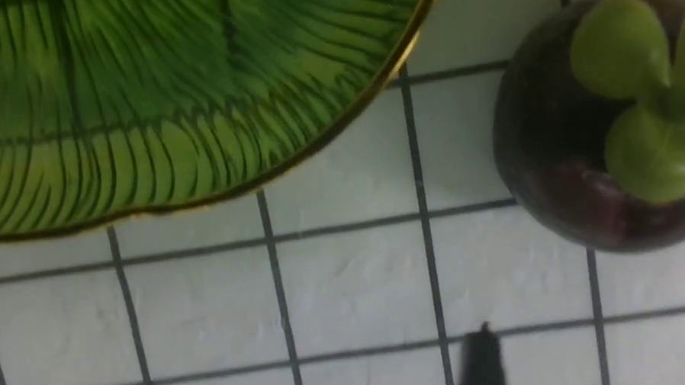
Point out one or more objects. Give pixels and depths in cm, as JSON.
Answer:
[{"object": "mangosteen", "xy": [598, 158], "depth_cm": 15.1}]

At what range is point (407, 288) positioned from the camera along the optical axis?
0.690 ft

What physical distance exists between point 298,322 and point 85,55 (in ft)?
0.332

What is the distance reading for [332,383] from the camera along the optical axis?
217mm

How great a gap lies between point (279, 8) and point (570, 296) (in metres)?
0.120

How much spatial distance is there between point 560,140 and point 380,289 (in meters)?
0.079

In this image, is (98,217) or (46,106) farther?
(46,106)

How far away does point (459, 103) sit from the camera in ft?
0.659

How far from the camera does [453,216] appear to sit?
206 mm

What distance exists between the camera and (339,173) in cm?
20.7

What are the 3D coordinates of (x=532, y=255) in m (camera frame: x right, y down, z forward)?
(0.057, 0.019, 0.205)

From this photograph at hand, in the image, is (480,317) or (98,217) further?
(480,317)

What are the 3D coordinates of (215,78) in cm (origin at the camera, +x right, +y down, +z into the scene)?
(-3.6, -3.3, 20.1)

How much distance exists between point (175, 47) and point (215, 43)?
12 millimetres

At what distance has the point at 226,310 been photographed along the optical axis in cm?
21.7

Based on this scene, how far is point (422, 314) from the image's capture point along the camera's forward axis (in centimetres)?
21.1

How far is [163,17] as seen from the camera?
20.3cm
